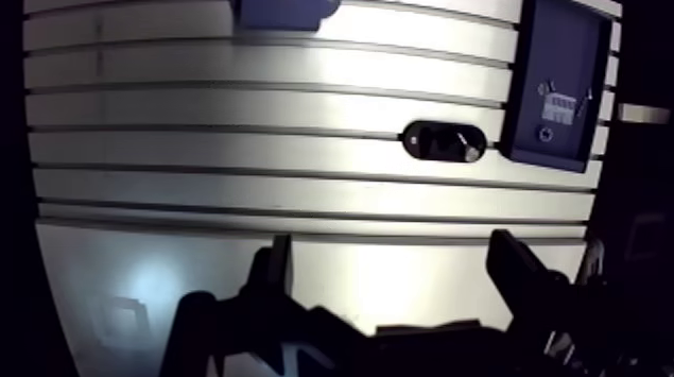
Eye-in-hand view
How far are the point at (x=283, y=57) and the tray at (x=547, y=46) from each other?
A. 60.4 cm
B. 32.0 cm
B.

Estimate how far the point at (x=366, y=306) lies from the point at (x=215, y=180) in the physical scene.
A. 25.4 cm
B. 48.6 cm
A.

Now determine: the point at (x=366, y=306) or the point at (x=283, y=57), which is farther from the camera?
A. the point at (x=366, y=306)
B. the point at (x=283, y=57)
A.

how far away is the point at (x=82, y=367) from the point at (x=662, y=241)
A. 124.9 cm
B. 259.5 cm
B.

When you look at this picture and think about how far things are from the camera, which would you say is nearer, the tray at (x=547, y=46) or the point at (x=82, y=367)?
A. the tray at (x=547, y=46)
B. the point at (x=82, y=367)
A.

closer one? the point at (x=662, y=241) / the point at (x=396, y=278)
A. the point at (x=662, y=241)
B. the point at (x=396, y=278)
B.

